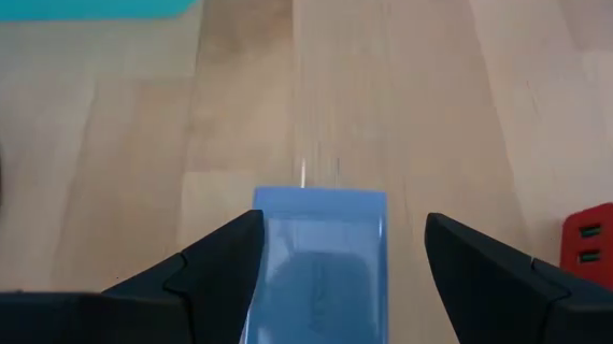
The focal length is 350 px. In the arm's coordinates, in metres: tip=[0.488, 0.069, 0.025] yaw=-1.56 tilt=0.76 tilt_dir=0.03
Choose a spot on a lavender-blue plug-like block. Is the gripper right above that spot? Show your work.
Lavender-blue plug-like block: pixel (318, 259)
Going straight down, the gripper lands at: (342, 226)
Gap right in the picture ~ -0.007 m
Gap up in the picture ~ -0.011 m
Picture right, in the arm's axes = (cos(yaw), sin(yaw)) = (cos(-1.56), sin(-1.56)) = (0.011, -1.000)
Picture up, in the arm's axes = (-sin(yaw), cos(yaw)) = (1.000, 0.011)
Move = gap right * picture right + gap up * picture up = -0.007 * (0.011, -1.000) + (-0.011) * (1.000, 0.011) = (-0.011, 0.007) m
Target = tip + move = (0.488, 0.069) + (-0.011, 0.007) = (0.477, 0.076) m
Length of the move = sqrt((-0.011)**2 + 0.007**2) = 0.013 m
Lined up (within 0.02 m)? 0.013 < 0.02, so yes
